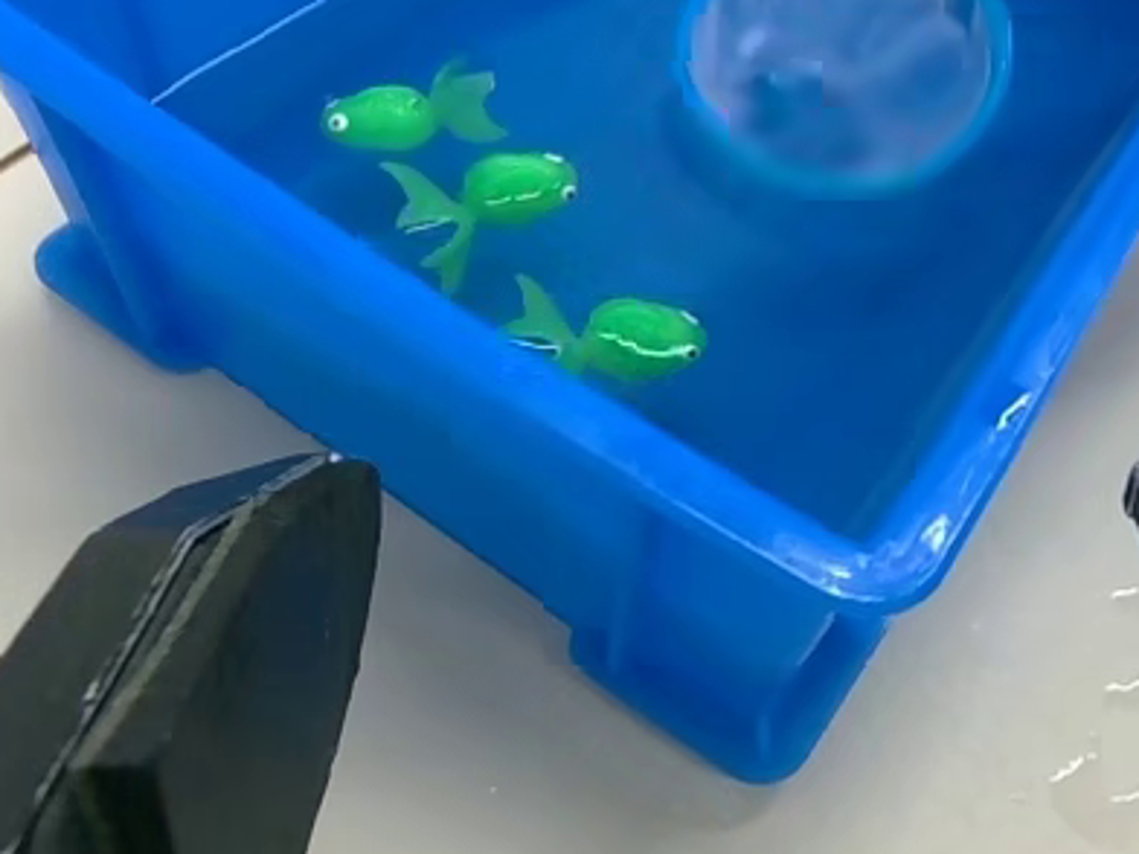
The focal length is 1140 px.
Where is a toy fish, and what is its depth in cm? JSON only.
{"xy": [390, 114], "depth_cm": 23.8}
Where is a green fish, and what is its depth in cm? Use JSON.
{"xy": [634, 338], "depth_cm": 21.9}
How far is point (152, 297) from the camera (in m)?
0.20
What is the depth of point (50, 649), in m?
0.06
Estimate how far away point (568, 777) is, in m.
0.19
